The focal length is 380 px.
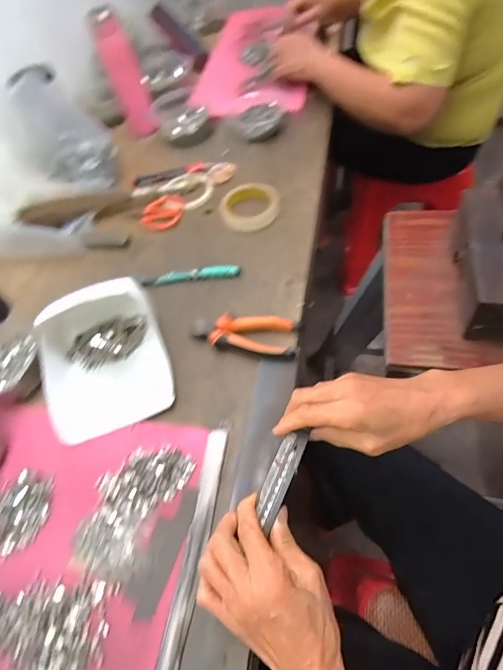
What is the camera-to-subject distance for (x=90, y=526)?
0.41 meters

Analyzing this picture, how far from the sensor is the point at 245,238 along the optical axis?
2.026 feet

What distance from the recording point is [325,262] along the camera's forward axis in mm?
1343

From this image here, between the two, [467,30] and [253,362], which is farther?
[467,30]

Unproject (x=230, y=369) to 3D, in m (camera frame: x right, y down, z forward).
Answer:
(-0.028, 0.044, 0.500)

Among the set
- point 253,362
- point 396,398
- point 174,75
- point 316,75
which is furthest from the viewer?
point 174,75

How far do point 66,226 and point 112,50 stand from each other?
1.249 feet

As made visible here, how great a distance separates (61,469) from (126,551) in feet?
0.41

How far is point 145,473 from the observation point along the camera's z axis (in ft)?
1.39

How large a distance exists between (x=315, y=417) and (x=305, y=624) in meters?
0.15

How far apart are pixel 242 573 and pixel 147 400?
243 millimetres

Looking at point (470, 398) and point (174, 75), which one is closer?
point (470, 398)

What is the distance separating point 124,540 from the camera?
1.300ft

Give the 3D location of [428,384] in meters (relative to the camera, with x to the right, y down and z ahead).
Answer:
(0.155, 0.043, 0.337)

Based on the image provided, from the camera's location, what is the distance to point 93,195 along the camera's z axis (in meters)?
0.70

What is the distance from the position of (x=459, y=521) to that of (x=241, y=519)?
14.99 inches

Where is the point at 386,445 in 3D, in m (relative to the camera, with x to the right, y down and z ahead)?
(0.113, 0.093, 0.322)

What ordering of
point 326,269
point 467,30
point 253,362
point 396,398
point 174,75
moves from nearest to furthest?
point 396,398, point 253,362, point 467,30, point 174,75, point 326,269

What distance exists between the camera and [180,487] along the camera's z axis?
0.42 metres

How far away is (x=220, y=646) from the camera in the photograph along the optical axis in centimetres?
34.8

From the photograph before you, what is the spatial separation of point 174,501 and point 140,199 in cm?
52.2

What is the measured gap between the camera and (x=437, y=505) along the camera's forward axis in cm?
55.3

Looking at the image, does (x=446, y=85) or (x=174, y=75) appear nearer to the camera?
(x=446, y=85)
